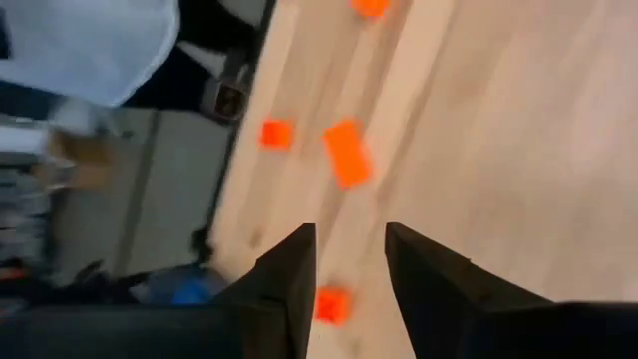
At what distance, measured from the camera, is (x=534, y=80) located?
0.847 feet

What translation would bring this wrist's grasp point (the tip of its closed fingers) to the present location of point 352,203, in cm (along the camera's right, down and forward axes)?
(2.3, 0.6, 23.6)

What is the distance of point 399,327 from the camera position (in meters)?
0.314

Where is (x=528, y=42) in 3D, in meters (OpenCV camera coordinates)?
(0.170, -0.114, 0.261)

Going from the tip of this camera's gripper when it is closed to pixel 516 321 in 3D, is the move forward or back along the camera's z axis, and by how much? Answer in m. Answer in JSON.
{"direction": "back", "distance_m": 0.063}

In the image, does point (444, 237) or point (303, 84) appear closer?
point (444, 237)

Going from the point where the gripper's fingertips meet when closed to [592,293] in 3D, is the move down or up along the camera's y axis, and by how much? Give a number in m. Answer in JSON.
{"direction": "down", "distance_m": 0.065}

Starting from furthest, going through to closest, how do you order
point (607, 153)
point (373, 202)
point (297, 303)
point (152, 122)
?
1. point (152, 122)
2. point (373, 202)
3. point (607, 153)
4. point (297, 303)

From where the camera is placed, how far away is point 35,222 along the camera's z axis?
8.551 ft

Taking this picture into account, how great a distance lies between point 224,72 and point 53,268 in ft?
10.682

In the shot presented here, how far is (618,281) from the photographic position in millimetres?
228

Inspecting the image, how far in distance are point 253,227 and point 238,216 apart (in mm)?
31

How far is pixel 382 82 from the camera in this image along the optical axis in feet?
1.082

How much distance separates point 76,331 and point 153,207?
2.119 m

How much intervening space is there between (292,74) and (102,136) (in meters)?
2.421

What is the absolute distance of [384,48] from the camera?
330mm

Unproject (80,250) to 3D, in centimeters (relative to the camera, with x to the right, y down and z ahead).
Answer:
(-183.8, 53.3, 242.1)

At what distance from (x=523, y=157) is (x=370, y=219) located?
14.9cm

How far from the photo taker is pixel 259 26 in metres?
0.426

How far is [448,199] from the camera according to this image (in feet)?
0.959

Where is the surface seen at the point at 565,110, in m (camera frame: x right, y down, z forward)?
(0.190, -0.055, 0.247)

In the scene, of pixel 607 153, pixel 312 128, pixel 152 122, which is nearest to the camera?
pixel 607 153

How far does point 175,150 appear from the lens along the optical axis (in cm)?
179.2

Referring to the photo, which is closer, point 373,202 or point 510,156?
point 510,156

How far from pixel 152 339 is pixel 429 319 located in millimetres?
59

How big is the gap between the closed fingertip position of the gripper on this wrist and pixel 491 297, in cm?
5.4

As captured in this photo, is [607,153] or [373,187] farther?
[373,187]
